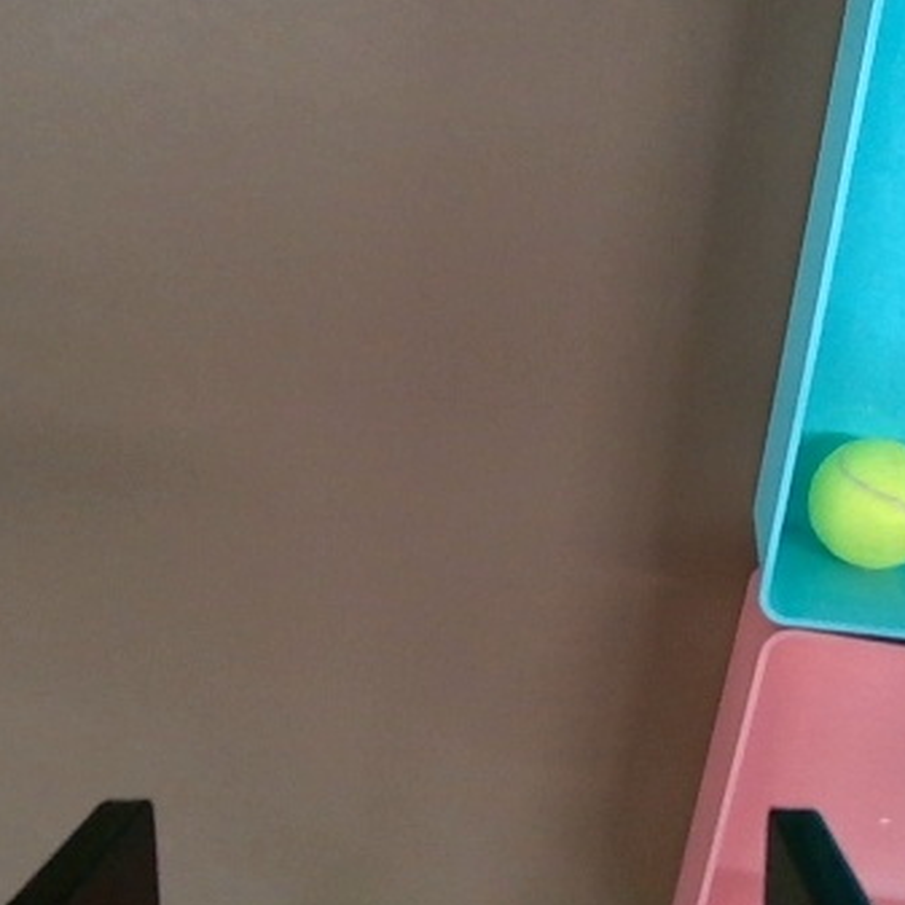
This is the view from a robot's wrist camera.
Question: Where is the ball left-right relative to the gripper fingers, and how far? Reply in plain English.
Answer: The lateral move that lines the hand up with the ball is 17.8 cm to the right.

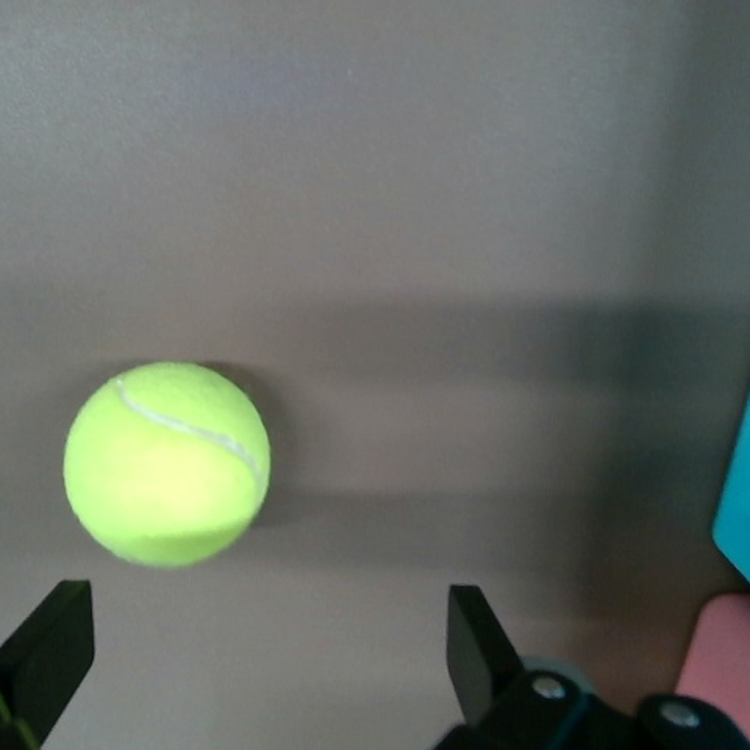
Question: Where is the ball left-right relative to the gripper fingers, and how far? Reply in plain English.
Answer: The lateral move that lines the hand up with the ball is 3.2 cm to the left.

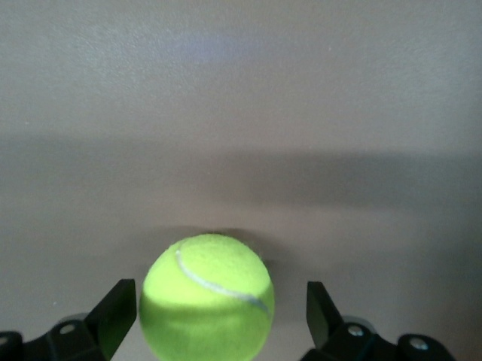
Question: Where is the ball left-right relative to the gripper fingers, and how far? Reply in plain English.
Answer: The lateral move that lines the hand up with the ball is 0.5 cm to the left.

